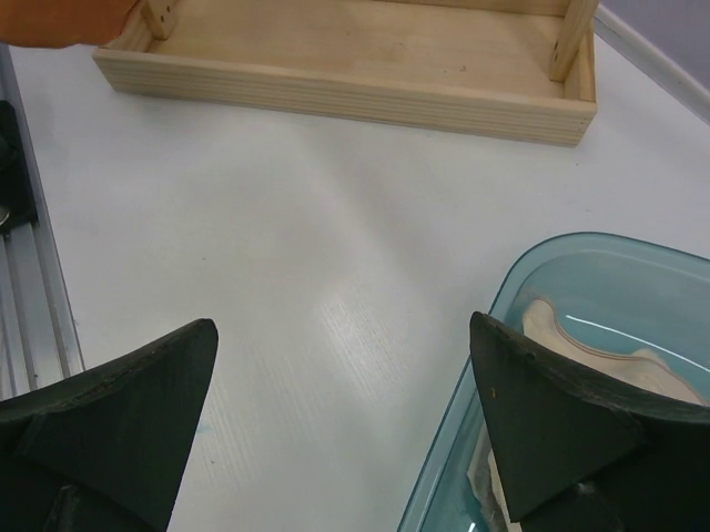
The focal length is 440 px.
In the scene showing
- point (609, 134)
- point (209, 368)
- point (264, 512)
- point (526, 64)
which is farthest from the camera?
point (526, 64)

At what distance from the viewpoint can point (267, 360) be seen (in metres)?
0.389

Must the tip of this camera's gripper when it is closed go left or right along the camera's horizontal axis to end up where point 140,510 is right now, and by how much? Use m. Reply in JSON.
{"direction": "left", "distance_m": 0.044}

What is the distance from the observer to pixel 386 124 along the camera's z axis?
508 mm

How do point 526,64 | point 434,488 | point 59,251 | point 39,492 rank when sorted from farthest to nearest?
point 526,64 > point 59,251 > point 434,488 > point 39,492

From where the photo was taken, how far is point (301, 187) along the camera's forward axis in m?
0.473

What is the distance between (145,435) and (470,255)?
367mm

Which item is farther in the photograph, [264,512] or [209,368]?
[264,512]

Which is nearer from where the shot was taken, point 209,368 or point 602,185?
point 209,368

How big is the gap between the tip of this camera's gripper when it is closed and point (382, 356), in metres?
0.246

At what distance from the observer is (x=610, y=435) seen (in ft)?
0.214

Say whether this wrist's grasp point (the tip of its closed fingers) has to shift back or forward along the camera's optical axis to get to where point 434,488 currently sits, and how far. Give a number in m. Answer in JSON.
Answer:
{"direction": "forward", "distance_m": 0.129}

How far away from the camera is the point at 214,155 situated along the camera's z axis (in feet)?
1.637

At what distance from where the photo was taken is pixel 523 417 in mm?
101

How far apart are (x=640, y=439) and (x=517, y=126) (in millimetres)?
470

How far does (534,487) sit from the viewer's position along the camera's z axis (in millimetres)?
95

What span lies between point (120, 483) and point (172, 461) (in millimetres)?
25

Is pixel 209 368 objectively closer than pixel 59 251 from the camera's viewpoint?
Yes

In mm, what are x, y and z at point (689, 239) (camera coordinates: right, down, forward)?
(326, -29, 425)

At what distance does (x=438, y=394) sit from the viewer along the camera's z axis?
370 mm

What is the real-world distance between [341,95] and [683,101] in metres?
0.400

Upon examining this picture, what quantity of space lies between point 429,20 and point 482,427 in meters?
0.518

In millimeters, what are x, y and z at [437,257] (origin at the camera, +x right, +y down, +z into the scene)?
(78, -11, 428)

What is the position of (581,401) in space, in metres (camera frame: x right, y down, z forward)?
(0.039, 0.023, 0.075)

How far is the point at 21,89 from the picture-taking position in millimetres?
564

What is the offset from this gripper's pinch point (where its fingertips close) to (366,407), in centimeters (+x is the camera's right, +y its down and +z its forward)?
(1.3, 9.7, 21.8)

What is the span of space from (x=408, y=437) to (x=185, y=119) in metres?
0.439
